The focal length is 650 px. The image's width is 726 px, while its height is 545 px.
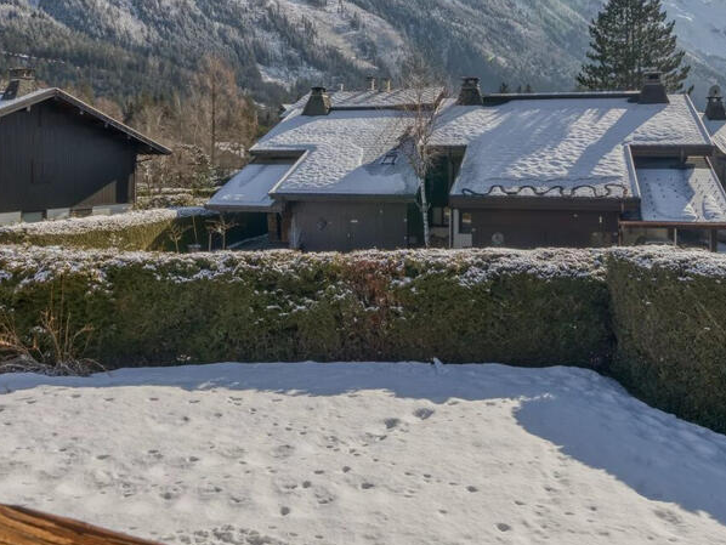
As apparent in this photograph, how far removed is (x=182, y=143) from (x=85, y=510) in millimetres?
39199

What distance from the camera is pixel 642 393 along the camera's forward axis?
8359mm

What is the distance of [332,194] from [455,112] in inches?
273

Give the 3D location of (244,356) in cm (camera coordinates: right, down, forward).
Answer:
(-164, 111, 961)

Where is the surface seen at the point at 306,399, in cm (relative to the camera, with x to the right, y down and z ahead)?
(-63, 141, 795)

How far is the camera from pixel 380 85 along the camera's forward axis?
52558 mm

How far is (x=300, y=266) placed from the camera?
952 centimetres

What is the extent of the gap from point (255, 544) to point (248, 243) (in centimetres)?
2095

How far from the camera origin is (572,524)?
5230 millimetres

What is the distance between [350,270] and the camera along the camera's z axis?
9473mm

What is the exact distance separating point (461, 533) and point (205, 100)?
4846 centimetres

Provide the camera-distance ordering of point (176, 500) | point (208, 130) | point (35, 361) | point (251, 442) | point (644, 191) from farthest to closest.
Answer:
point (208, 130) > point (644, 191) > point (35, 361) > point (251, 442) > point (176, 500)

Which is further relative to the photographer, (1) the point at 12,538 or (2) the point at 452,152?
(2) the point at 452,152

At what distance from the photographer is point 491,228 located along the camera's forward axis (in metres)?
18.8

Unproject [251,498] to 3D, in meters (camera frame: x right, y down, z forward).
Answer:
(-0.86, 1.72, 5.54)

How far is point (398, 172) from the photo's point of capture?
2119 cm

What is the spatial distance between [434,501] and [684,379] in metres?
3.98

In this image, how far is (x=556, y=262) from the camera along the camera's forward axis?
30.2 ft

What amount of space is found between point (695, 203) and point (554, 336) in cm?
1126

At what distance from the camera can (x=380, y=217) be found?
20778 millimetres

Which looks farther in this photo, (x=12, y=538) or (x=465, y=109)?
(x=465, y=109)

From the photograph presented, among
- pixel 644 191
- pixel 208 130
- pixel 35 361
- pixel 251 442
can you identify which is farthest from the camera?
pixel 208 130

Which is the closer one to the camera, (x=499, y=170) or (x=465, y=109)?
(x=499, y=170)
